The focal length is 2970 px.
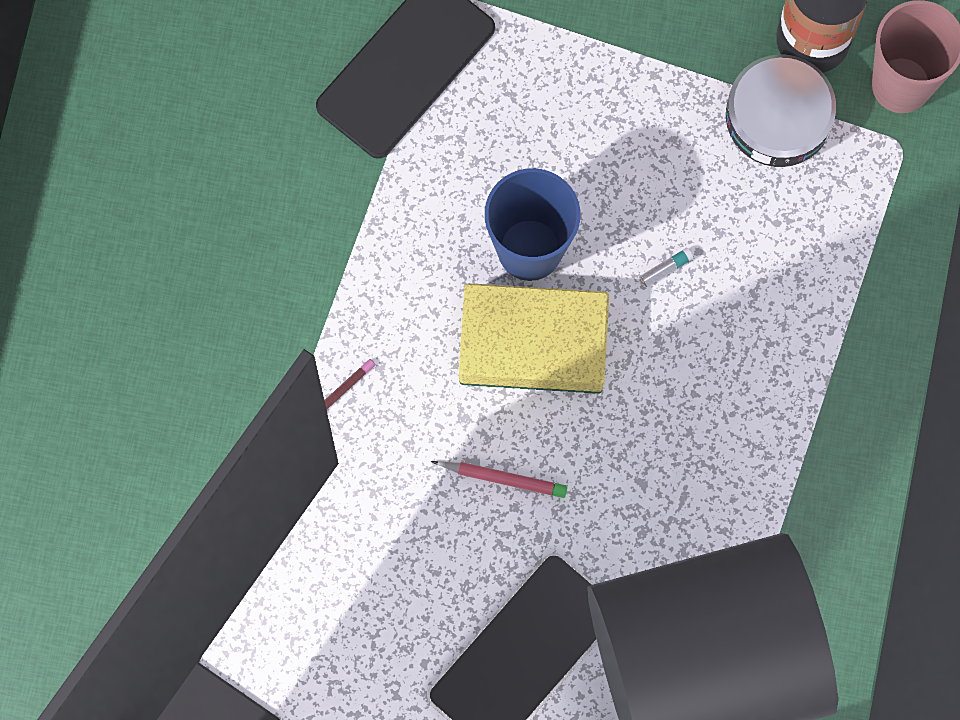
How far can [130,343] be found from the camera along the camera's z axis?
2.325 metres

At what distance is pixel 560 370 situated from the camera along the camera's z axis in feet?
7.481

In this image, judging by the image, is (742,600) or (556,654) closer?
(742,600)

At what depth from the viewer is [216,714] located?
2.248 m

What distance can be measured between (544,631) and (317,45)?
50.7 cm

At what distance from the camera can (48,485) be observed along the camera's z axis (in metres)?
2.299

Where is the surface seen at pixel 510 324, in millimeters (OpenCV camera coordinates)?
(24, -27, 2288)

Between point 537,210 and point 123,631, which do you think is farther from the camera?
point 537,210

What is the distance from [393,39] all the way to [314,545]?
41.2cm

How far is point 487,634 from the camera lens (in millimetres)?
2264

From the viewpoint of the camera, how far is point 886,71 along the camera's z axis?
2.277m

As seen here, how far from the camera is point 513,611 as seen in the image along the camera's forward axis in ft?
7.443

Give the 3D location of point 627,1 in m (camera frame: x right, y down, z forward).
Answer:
(0.119, -0.289, 2.391)

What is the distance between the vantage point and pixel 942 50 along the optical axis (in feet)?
7.619

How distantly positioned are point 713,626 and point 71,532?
78.9 cm

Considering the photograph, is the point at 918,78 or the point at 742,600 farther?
the point at 918,78

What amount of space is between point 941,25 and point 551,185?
12.98 inches
